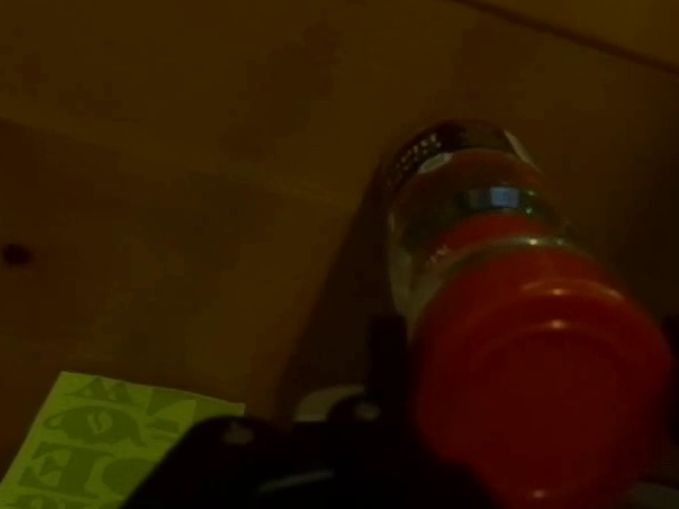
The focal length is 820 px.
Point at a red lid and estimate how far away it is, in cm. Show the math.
Pixel: (544, 357)
Edges: (444, 287), (636, 479)
Size in pixels = √((636 - 444)² + (479 - 287)²) = 272 px
Actual size ≈ 5.2 cm
Distance from the camera = focal length · actual size / size in pixels = 820 · 5.2 / 272 = 15.7 cm
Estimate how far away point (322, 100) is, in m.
0.270
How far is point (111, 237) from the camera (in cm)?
28.3
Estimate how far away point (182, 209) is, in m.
0.281
